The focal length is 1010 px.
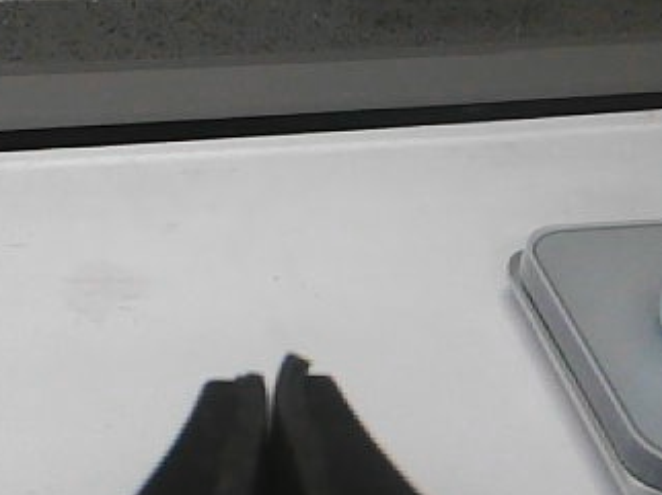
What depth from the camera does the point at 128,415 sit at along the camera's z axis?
0.425m

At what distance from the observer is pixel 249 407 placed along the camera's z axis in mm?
114

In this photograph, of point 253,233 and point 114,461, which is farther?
point 253,233

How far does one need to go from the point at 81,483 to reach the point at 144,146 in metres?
0.245

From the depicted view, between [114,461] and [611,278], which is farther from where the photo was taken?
[611,278]

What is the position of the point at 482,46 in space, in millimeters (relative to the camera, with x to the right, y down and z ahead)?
(92, -123, 620)

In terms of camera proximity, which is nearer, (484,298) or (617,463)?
(617,463)

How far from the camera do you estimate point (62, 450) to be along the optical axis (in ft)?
1.336

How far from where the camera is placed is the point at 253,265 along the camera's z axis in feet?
1.667

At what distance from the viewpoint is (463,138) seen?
24.21 inches

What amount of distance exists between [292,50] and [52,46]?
134mm

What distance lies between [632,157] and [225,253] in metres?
0.257

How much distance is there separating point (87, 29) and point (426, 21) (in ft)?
0.634

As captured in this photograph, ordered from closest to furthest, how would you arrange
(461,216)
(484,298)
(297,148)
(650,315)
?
(650,315), (484,298), (461,216), (297,148)

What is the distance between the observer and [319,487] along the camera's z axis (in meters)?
0.092

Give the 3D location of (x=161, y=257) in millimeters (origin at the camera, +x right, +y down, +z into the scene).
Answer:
(-86, 5, 509)

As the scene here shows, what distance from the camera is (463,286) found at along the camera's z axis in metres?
0.506

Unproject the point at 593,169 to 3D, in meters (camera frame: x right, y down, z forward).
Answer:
(0.151, -0.046, 0.595)

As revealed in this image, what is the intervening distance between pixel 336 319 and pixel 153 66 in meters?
0.197

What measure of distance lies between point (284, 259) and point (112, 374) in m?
0.114

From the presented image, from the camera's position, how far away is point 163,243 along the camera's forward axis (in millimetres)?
518

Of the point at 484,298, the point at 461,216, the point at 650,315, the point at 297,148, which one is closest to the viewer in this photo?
the point at 650,315

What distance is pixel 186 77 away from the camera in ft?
1.921
